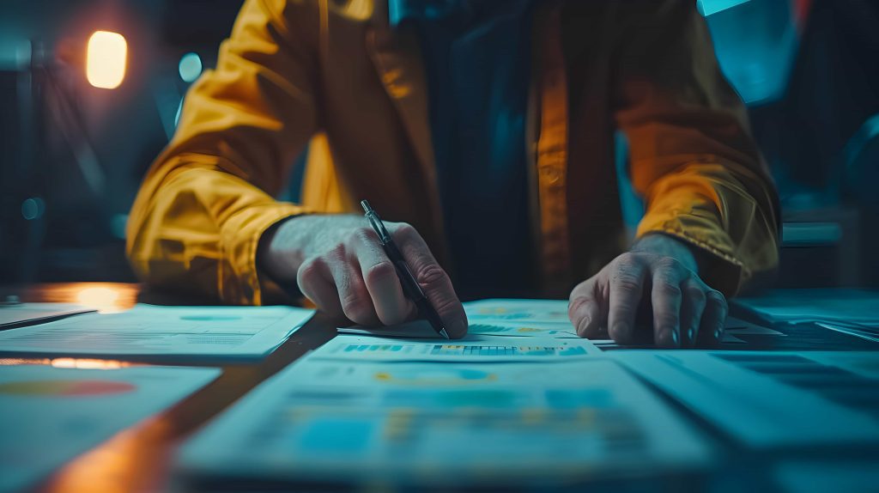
Find out if the point at column 560, row 270 is farther than 120 centimetres from the camera
A. No B. Yes
A.
What's the camera's distance to the document page with graphs near column 445, row 425?
A. 26.1 centimetres B. 52.6 centimetres C. 6.5 centimetres D. 13.0 centimetres
A.
Can you tell if the jacket cuff near column 706, row 243 is closer to the camera than the black pen?
A. No B. Yes
A.
Check whether the distance from the camera to the point at column 494, row 252 exceeds 200 centimetres.
A. Yes B. No
B.
